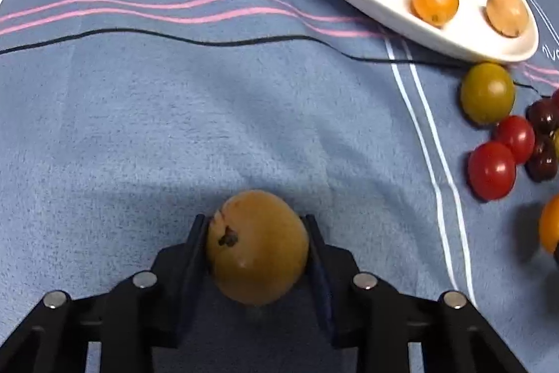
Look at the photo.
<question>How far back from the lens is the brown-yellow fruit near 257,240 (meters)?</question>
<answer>0.09 meters</answer>
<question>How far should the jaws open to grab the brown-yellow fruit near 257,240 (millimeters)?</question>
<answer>37 millimeters</answer>
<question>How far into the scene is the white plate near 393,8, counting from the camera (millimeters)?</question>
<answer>145 millimeters</answer>
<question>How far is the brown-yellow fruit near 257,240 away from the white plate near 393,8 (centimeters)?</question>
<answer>14 centimeters</answer>
